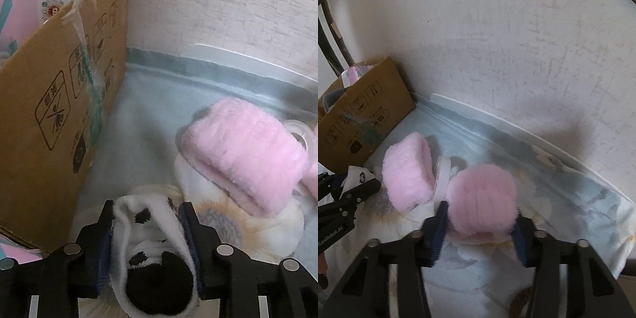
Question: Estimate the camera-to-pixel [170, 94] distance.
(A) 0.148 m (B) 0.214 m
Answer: B

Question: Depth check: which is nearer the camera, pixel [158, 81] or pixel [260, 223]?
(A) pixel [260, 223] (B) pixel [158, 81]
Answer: A

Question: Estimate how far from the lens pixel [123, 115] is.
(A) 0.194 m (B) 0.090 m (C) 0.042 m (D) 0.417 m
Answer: A

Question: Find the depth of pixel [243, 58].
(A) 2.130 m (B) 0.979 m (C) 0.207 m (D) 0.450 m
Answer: C

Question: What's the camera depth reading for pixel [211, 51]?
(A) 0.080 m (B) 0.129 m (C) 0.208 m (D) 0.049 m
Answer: C

